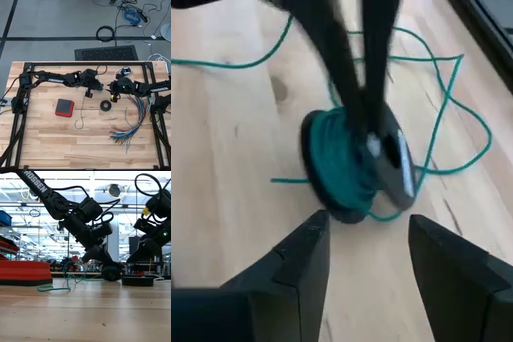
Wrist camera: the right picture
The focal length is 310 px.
Along the gripper's pointing direction, would the small black spool seen at (340, 170) lie beyond a 25 mm advance?
[A] Yes
[B] No
[A]

The small black spool seen at (340, 170) — how much sideways and how much up or down to line up? [mm] No need to be exact.
left by 12 mm, then up by 1 mm

